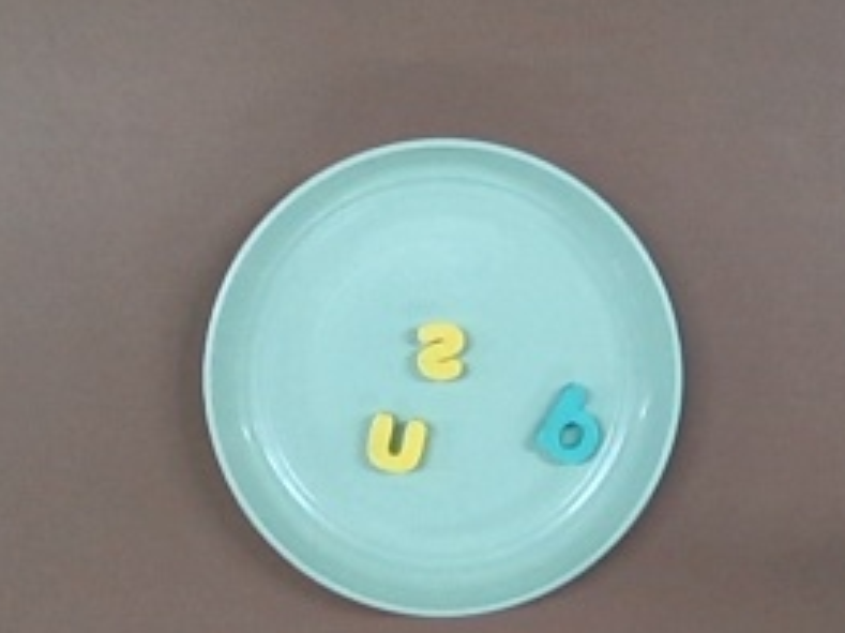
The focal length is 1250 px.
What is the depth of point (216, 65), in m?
0.519
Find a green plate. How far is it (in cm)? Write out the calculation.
Position in the image: (441, 229)
Edge pixels: (275, 209), (611, 545)
Size in the image = √((611 − 275)² + (545 − 209)²) = 475 px
True size ≈ 19.9 cm
Distance from the camera = focal length × true size / size in the image = 1250 × 19.9 / 475 = 52.4 cm
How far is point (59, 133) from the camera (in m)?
0.517
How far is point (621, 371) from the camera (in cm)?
53.6
